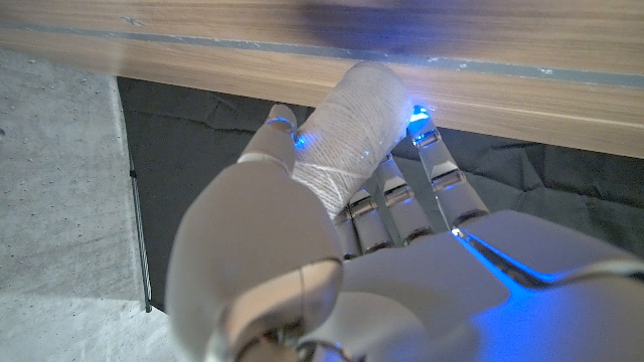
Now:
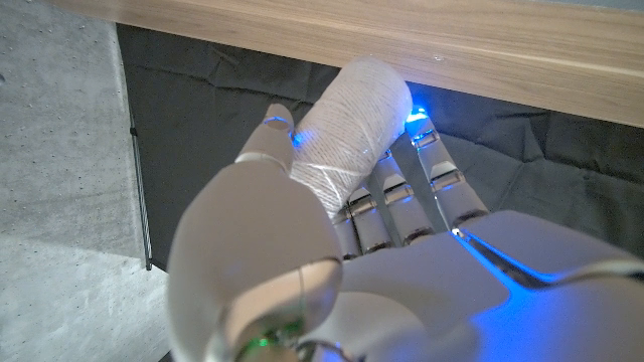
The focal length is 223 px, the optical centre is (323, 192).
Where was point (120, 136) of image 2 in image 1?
[119, 179]
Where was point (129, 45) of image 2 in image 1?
[128, 94]
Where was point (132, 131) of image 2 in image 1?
[131, 173]
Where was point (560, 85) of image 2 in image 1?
[555, 129]
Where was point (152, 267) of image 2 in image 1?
[152, 309]
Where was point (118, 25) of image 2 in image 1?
[118, 77]
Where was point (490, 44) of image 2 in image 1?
[483, 102]
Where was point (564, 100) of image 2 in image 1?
[558, 138]
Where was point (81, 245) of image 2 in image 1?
[78, 294]
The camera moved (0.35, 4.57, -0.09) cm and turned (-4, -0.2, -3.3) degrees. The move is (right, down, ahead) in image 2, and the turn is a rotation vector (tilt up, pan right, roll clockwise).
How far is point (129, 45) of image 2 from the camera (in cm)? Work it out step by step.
In image 1: (128, 94)
Lens distortion: small, but non-square pixels can throw off triangulation
Estimated depth ≈ 72.0 cm
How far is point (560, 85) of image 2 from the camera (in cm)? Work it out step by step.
In image 1: (555, 129)
Lens distortion: small, but non-square pixels can throw off triangulation
Estimated depth ≈ 27.6 cm
